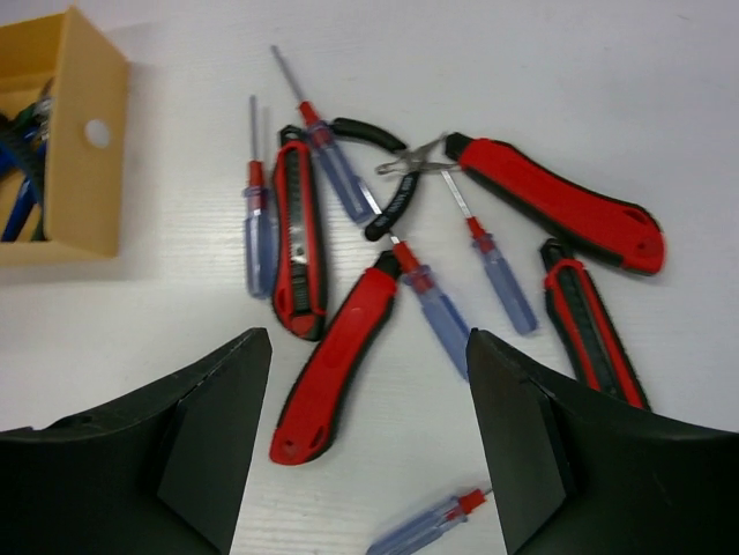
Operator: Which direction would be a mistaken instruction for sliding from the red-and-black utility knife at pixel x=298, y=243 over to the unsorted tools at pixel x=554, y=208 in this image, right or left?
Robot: left
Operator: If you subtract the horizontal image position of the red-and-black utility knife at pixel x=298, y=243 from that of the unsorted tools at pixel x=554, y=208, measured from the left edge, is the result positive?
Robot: yes
